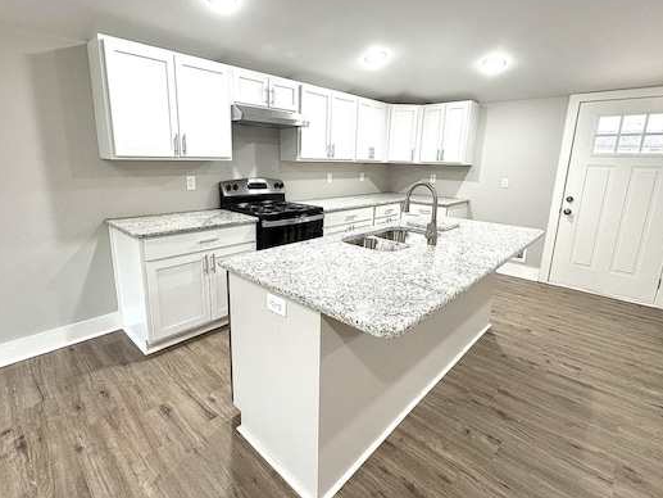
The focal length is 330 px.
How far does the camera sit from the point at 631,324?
316 centimetres

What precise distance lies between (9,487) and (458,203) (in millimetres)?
4420

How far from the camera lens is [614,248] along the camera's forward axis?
12.0ft

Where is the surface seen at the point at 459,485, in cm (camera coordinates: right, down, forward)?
(57, 106, 158)

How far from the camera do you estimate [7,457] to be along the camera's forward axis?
1598 millimetres

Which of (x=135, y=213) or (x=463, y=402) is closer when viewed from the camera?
(x=463, y=402)

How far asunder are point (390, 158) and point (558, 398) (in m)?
3.21

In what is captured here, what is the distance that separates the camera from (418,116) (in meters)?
4.28

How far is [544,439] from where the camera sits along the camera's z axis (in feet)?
6.10

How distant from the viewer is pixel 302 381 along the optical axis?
4.45 ft

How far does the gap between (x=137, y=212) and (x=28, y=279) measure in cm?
83

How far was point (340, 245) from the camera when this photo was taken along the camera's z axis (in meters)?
1.85

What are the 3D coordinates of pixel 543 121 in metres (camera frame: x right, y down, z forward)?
(2.42, -1.48, 3.83)

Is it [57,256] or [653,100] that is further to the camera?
[653,100]

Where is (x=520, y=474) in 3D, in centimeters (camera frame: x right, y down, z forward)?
(88, 105, 165)

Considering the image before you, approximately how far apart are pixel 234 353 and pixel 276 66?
2639 millimetres

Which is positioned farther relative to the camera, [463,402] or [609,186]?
[609,186]

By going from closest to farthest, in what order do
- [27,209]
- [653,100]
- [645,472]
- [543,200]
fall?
[645,472]
[27,209]
[653,100]
[543,200]

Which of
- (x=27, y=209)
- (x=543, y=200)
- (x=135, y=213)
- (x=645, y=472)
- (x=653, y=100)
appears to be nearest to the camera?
(x=645, y=472)

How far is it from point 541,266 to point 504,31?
2669mm

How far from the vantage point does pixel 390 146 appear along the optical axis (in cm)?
445

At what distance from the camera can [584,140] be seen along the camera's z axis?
3.61m

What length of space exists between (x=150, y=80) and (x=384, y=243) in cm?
195
